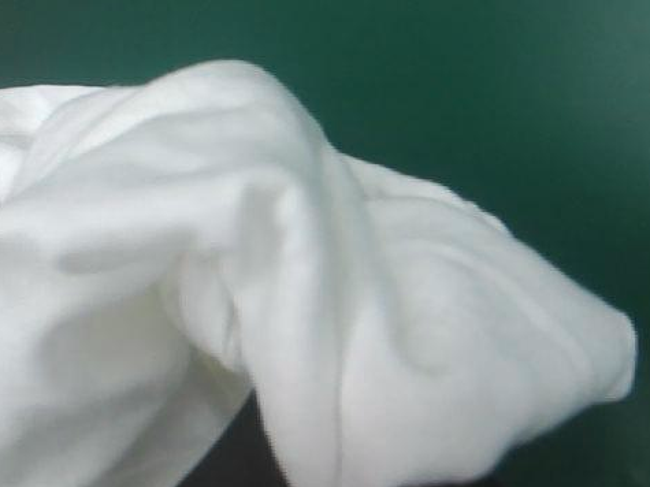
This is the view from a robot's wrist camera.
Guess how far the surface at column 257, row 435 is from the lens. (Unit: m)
In this image, the depth of the surface at column 257, row 435 is roughly 0.089 m.
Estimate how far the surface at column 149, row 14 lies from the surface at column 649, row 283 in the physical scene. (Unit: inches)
Straight-line distance, the surface at column 649, row 283 to the surface at column 149, row 14: 6.4 in.
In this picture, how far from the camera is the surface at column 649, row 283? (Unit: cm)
In this image, the depth of the surface at column 649, row 283 is roughly 13.8 cm.
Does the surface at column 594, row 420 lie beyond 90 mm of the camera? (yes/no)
yes
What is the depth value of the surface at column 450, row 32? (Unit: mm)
Relative to the camera, the surface at column 450, row 32 sits at a depth of 153 mm.
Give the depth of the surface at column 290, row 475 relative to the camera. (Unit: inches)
In camera coordinates, the surface at column 290, row 475 has a depth of 3.2 in.
